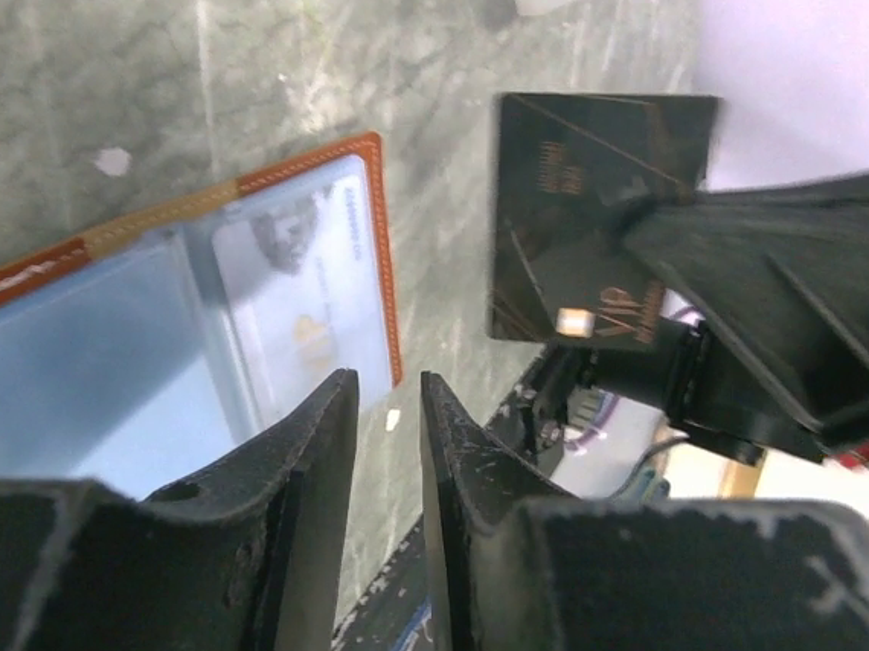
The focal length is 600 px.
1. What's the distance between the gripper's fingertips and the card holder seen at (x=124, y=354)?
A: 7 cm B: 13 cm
A
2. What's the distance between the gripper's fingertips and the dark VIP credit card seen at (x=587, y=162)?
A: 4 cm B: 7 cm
B
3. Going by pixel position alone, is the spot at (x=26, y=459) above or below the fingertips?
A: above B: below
B
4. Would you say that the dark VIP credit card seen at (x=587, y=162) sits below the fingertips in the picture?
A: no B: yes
A
